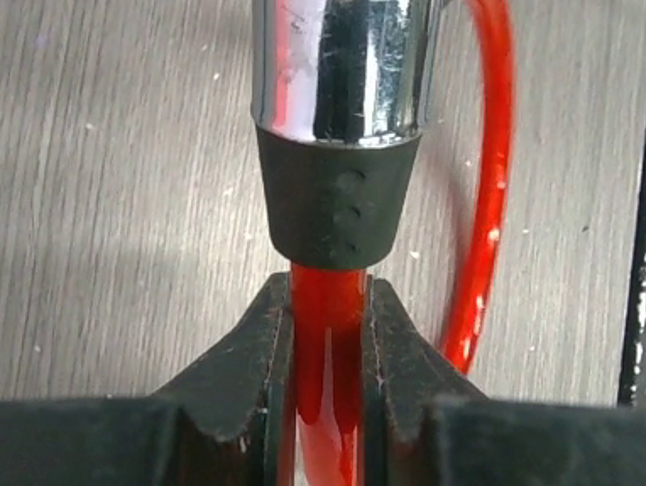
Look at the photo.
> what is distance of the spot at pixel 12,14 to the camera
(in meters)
0.227 m
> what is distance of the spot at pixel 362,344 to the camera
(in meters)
0.106 m
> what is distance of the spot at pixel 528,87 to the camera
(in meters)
0.312 m
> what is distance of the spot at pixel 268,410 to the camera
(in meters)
0.081 m
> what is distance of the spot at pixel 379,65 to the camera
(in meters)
0.079 m
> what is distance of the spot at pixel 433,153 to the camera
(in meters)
0.292 m
